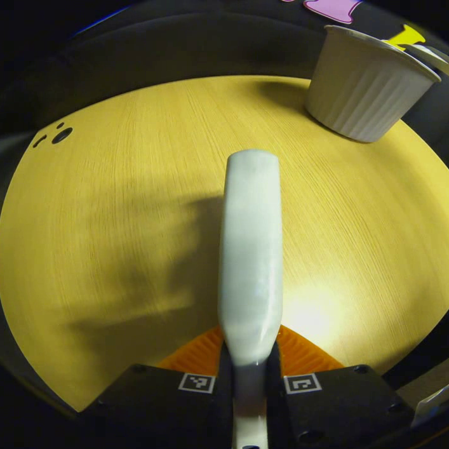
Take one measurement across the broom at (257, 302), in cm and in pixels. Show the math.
Actual size ≈ 3.3 cm
Endpoints: (218, 302), (282, 303)
Size in pixels = √((282 − 218)² + (303 − 302)²) = 64 px
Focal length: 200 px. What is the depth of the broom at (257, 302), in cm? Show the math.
Distance = focal length × actual size ÷ size in pixels = 200 × 3.3 ÷ 64 = 10.3 cm
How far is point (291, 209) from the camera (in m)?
0.203
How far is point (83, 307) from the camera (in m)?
0.139
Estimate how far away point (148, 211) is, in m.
0.179
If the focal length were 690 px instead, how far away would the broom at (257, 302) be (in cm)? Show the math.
Distance = focal length × actual size ÷ size in pixels = 690 × 3.3 ÷ 64 = 35.6 cm
